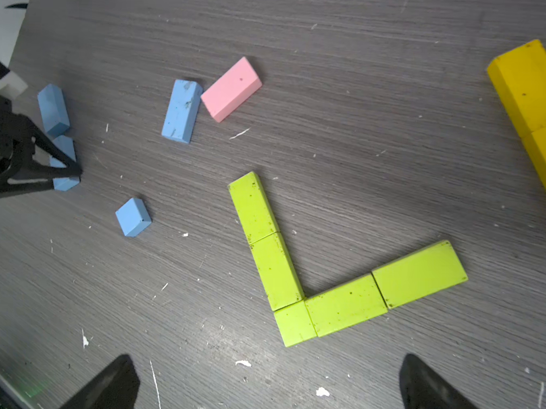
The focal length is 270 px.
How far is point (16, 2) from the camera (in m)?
0.450
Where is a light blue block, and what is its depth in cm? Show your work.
Pixel: (184, 100)
Edge pixels: (174, 140), (190, 81)
Span in pixels = √((190 − 174)² + (140 − 81)²) = 61 px
True span ≈ 6.3 cm
Depth = focal length × true span ÷ span in pixels = 270 × 6.3 ÷ 61 = 27.9 cm
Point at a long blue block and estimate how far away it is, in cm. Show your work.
Pixel: (50, 96)
Edge pixels: (48, 85), (59, 135)
Span in pixels = √((59 − 48)² + (135 − 85)²) = 51 px
True span ≈ 6.7 cm
Depth = focal length × true span ÷ span in pixels = 270 × 6.7 ÷ 51 = 35.5 cm
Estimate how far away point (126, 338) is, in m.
0.309
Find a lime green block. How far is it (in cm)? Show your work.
Pixel: (426, 271)
Edge pixels: (380, 291), (458, 258)
Span in pixels = √((458 − 380)² + (291 − 258)²) = 85 px
True span ≈ 6.1 cm
Depth = focal length × true span ÷ span in pixels = 270 × 6.1 ÷ 85 = 19.4 cm
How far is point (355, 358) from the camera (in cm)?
22.9
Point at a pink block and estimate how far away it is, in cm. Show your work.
Pixel: (238, 83)
Edge pixels: (208, 110), (254, 70)
Span in pixels = √((254 − 208)² + (110 − 70)²) = 61 px
True span ≈ 6.0 cm
Depth = focal length × true span ÷ span in pixels = 270 × 6.0 ÷ 61 = 26.6 cm
